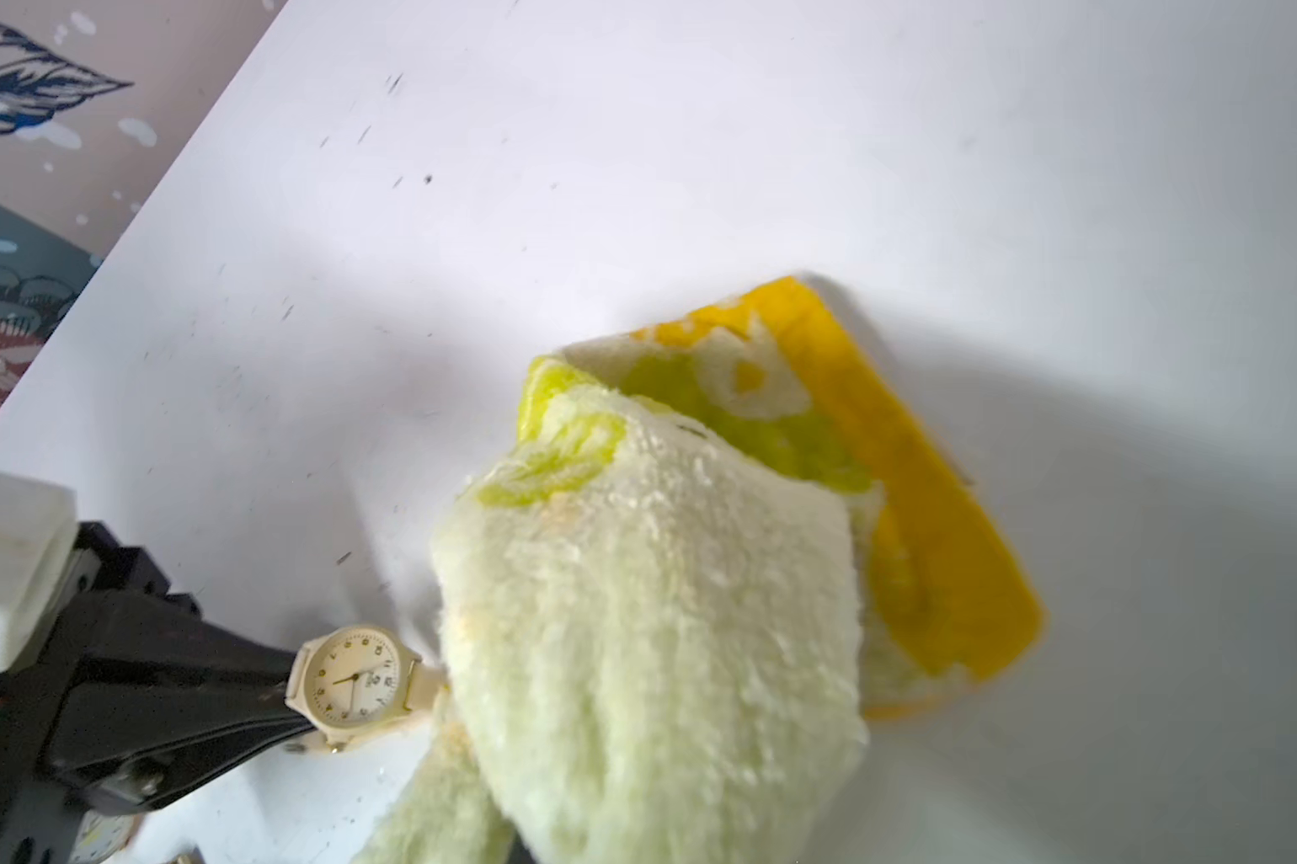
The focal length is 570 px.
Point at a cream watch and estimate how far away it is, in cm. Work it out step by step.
Pixel: (358, 681)
Opposite edges: (338, 630), (384, 731)
Span in the image = √((384 − 338)² + (731 − 630)²) = 111 px
Physical span ≈ 3.4 cm
Depth = focal length × physical span ÷ span in the image = 570 × 3.4 ÷ 111 = 17.5 cm
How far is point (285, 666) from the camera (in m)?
0.20
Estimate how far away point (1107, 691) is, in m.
0.13
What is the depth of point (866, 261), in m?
0.18
